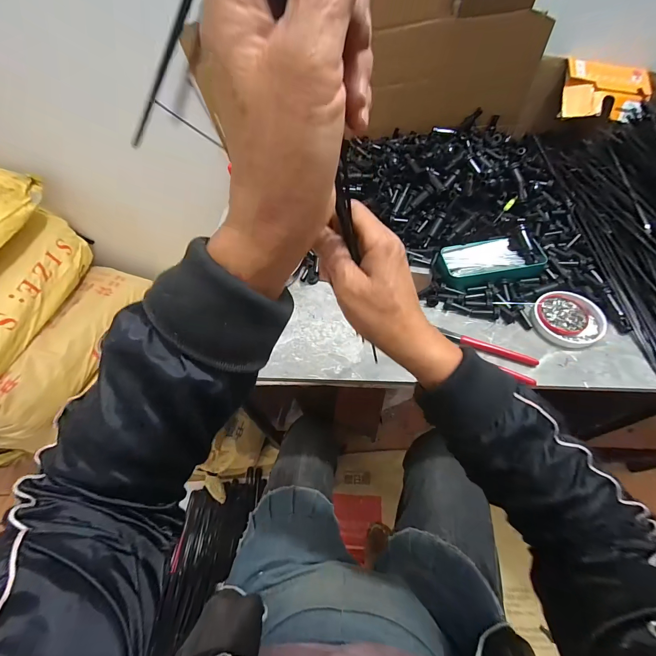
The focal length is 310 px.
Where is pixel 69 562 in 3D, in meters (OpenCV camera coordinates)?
(-0.127, 0.115, 0.153)

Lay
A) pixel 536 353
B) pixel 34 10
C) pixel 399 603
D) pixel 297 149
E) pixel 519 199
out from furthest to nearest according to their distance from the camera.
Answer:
pixel 34 10 → pixel 519 199 → pixel 536 353 → pixel 399 603 → pixel 297 149

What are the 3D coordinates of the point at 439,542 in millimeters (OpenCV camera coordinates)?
(170, 326, 476)

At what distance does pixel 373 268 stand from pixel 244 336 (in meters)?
0.103

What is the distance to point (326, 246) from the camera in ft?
0.754

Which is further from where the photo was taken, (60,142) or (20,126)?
(60,142)

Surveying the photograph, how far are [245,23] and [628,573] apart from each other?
0.354 meters

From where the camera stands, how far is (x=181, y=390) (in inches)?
6.42

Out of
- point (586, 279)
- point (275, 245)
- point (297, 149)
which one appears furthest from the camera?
point (586, 279)

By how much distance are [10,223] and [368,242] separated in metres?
1.078

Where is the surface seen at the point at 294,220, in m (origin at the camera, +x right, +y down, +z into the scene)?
(-0.015, -0.048, 0.140)

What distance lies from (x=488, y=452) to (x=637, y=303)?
42.6 centimetres

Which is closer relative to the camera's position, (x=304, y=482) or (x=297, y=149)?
(x=297, y=149)

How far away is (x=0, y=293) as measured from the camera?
824 mm

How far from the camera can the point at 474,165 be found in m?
0.586

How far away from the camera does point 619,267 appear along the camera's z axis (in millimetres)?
494

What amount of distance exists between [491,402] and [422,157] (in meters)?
0.532

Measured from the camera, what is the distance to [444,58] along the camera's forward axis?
646mm

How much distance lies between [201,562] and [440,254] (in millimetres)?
1139

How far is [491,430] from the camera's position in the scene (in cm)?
22.7

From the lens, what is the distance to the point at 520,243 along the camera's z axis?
1.649 ft

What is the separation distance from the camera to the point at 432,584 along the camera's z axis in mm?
434

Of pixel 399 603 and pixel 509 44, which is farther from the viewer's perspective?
pixel 509 44
